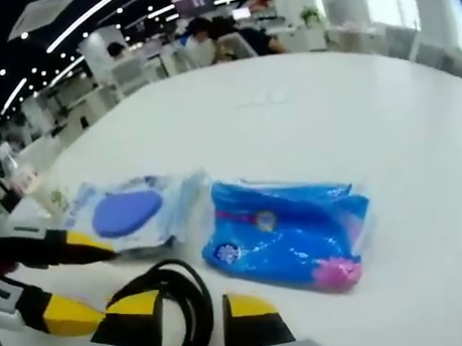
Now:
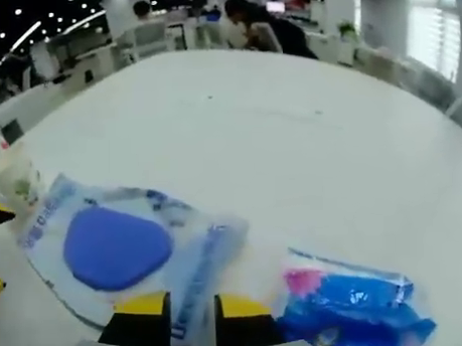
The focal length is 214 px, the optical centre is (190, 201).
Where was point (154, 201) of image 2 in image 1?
[149, 182]
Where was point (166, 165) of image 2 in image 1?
[156, 161]
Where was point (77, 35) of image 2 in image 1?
[63, 85]
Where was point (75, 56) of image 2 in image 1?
[67, 106]
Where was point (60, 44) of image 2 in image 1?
[49, 97]
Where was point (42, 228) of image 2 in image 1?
[74, 218]
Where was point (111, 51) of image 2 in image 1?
[99, 94]
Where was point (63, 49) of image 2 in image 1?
[54, 101]
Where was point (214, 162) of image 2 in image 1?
[188, 150]
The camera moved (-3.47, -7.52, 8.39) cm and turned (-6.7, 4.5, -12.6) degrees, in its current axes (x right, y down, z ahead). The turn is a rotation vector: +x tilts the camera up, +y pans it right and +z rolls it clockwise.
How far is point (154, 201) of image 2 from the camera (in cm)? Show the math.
Match in image 1: (149, 182)
Lens distortion: small
Corrected for the turn = (149, 182) rotated by (6.7, -4.5, 12.6) degrees = (139, 145)
Disparity in y = 145 − 201 = -56 px
Pixels from centre = 145 − 201 = -56 px
Depth = (focal length × move down − pixels from centre × move ahead) ÷ disparity = (214 × (-7.52) − (-56) × 8.39) ÷ (-56) = (-1609.28 − (-469.84)) ÷ (-56) = -1139.44 ÷ (-56) = 20.3 cm
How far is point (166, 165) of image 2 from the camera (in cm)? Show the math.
Match in image 1: (156, 161)
Lens distortion: small
Corrected for the turn = (156, 161) rotated by (6.7, -4.5, 12.6) degrees = (150, 125)
Disparity in y = 125 − 165 = -40 px
Pixels from centre = 125 − 201 = -76 px
Depth = (focal length × move down − pixels from centre × move ahead) ÷ disparity = (214 × (-7.52) − (-76) × 8.39) ÷ (-40) = (-1609.28 − (-637.64)) ÷ (-40) = -971.64 ÷ (-40) = 24.3 cm
